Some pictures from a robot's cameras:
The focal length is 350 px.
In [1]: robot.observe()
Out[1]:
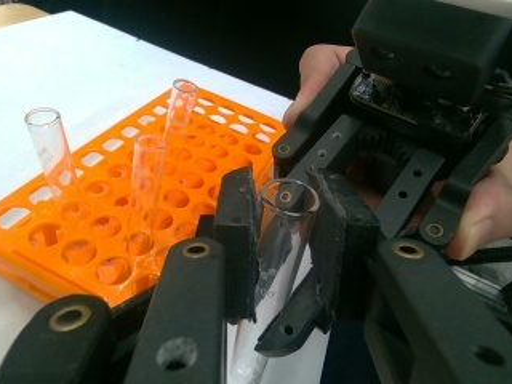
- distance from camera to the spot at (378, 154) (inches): 6.3
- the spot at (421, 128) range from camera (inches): 5.6
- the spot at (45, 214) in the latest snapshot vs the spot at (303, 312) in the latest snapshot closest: spot at (303, 312) in the latest snapshot
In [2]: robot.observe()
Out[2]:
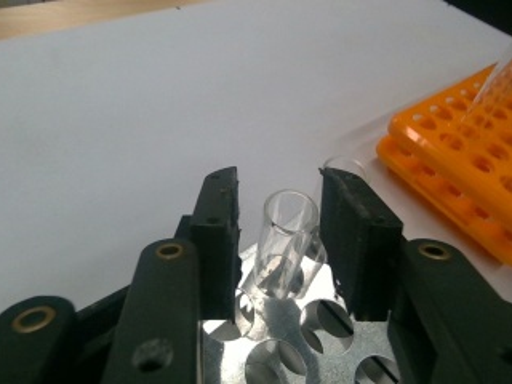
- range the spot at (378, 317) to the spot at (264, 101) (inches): 10.0
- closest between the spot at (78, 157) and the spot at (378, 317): spot at (378, 317)
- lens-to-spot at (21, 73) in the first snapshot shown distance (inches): 14.9
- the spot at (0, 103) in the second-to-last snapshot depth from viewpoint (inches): 13.1
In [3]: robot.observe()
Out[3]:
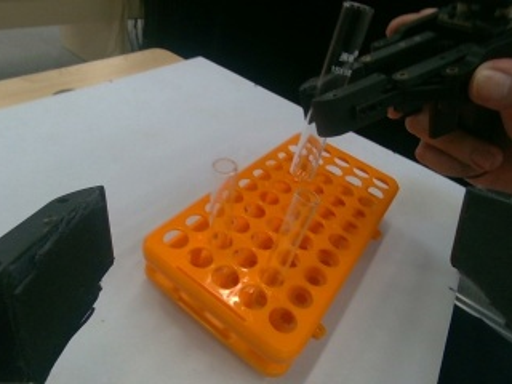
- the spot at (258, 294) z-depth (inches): 8.9
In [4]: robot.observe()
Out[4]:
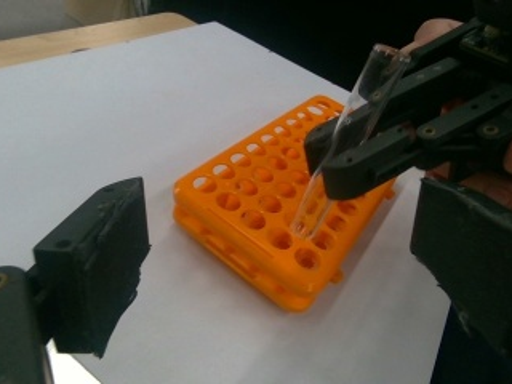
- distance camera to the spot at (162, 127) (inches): 14.6
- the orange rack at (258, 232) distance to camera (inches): 9.2
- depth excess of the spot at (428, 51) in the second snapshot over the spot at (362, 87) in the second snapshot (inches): 2.8
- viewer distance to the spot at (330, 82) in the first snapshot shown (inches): 6.3
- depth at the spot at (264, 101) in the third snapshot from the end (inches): 12.2
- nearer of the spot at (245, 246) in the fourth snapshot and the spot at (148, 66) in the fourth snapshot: spot at (245, 246) in the fourth snapshot
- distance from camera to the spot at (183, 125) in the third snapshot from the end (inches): 10.8
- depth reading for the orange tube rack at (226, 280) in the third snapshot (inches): 9.1
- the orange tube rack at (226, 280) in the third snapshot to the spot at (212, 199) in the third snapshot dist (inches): 2.2
